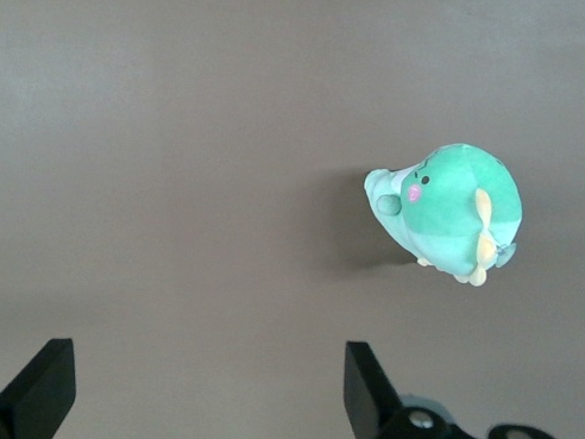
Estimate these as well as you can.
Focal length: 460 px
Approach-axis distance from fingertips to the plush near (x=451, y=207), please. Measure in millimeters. About 243 millimeters along the axis.
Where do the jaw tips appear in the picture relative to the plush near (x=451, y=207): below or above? In the picture, the jaw tips are below the plush near (x=451, y=207).
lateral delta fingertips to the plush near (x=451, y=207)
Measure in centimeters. 19.6 centimeters right, roughly.
